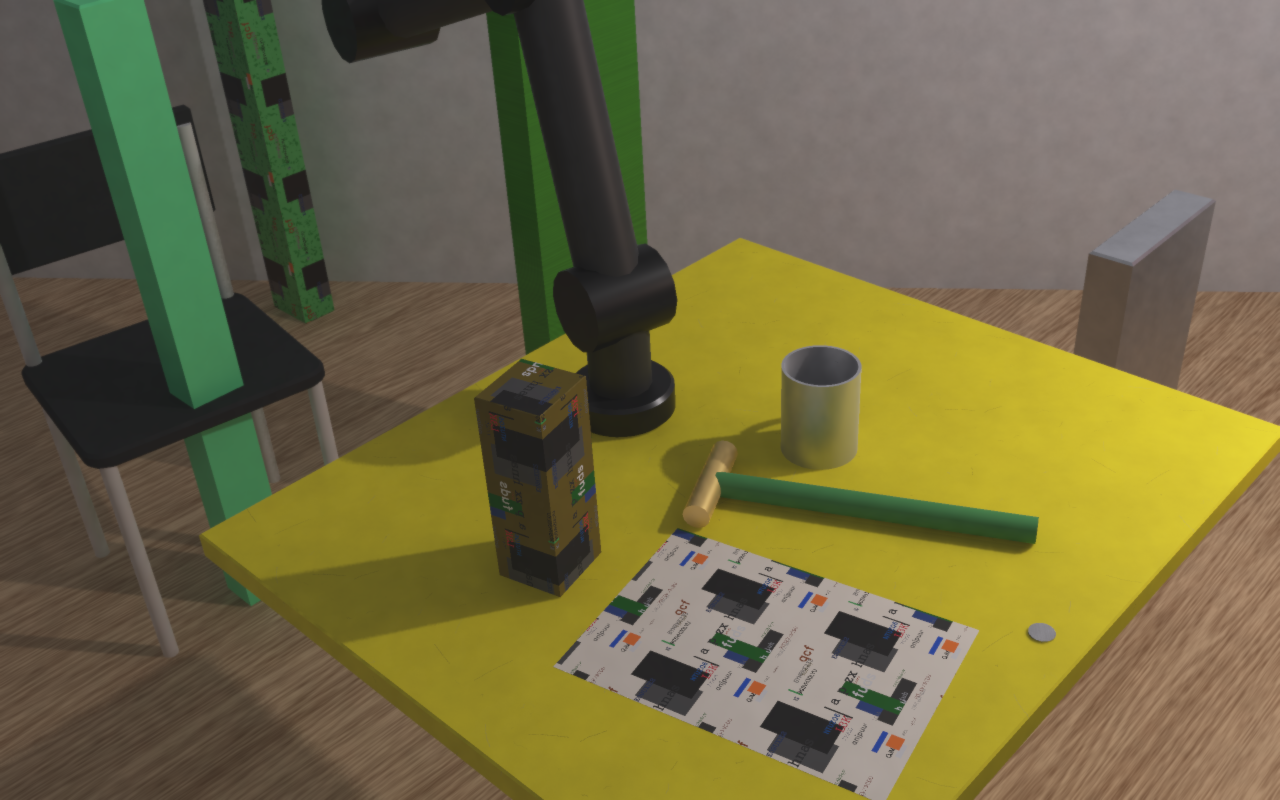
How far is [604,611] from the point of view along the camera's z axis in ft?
3.76

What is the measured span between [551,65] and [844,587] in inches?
22.07

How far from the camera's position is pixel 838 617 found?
112.5 cm

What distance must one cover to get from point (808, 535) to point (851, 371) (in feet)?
0.61

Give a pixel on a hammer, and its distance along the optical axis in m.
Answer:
[844,502], 1.226 m

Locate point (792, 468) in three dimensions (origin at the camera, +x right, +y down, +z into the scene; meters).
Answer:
(0.154, 0.069, 1.310)

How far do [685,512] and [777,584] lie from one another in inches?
4.76

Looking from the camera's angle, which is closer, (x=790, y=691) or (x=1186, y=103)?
(x=790, y=691)

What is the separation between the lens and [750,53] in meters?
3.13

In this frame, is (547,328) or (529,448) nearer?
(529,448)

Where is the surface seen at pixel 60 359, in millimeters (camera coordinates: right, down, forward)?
(-1081, -76, 2414)

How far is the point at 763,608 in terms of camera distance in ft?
3.74

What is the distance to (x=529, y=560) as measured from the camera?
1.16m

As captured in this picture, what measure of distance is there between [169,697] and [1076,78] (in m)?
2.40

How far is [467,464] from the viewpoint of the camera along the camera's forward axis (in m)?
1.35

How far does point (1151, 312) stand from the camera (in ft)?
6.99

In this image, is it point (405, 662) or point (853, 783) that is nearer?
point (853, 783)

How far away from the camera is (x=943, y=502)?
1.25 metres
